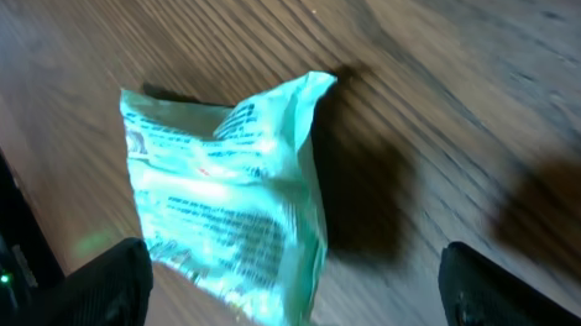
- Is the teal packet located at x=220, y=158 left or right of the robot hand?
A. left B. right
- A.
- How far must the jaws travel forward to reach the level of the teal packet located at x=220, y=158?
A. 10.6 centimetres B. 3.9 centimetres C. 2.3 centimetres D. 6.4 centimetres
- B.
